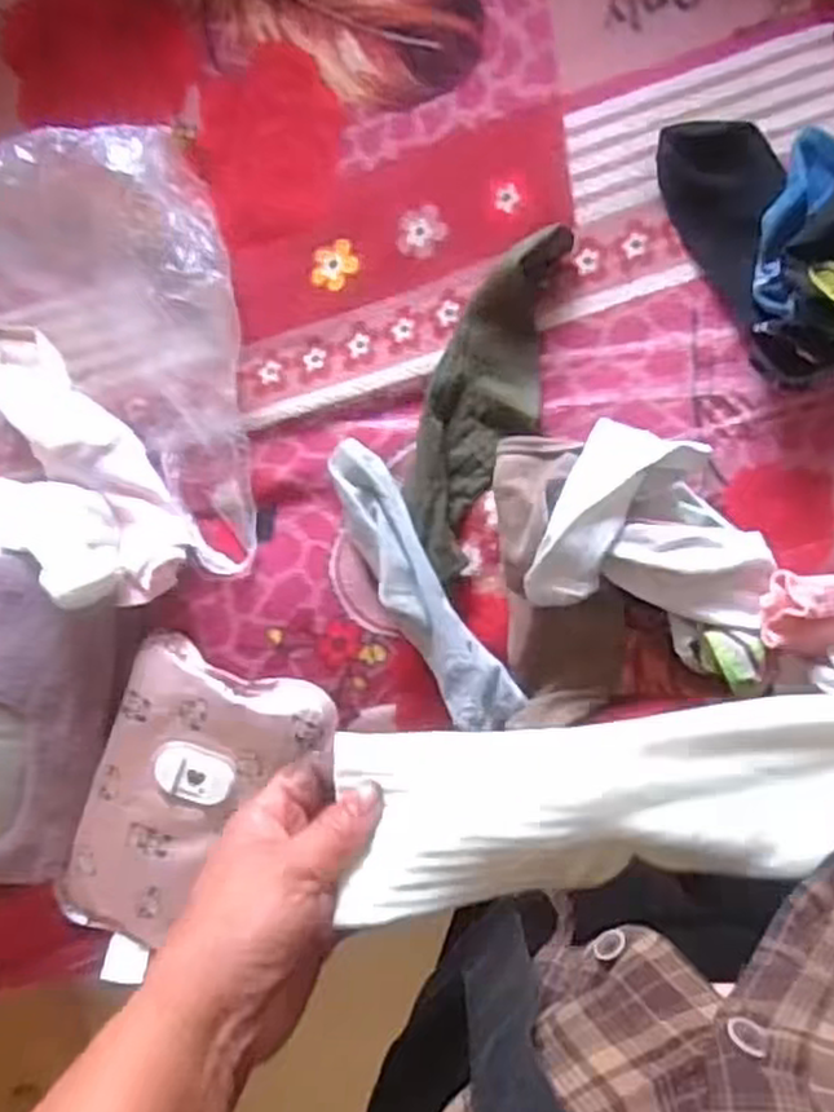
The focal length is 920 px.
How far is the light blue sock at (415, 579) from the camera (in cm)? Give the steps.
Endpoints: (334, 451), (500, 730)
True size ≈ 23.1 cm
Size in the image = √((500 - 334)² + (730 - 451)²) = 325 px
Distance from the camera = focal length × true size / size in the image = 920 × 23.1 / 325 = 65.4 cm
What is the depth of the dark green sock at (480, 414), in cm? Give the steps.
Endpoints: (533, 234), (446, 587)
True size ≈ 25.8 cm
Size in the image = √((533 - 446)² + (587 - 234)²) = 364 px
Distance from the camera = focal length × true size / size in the image = 920 × 25.8 / 364 = 65.2 cm
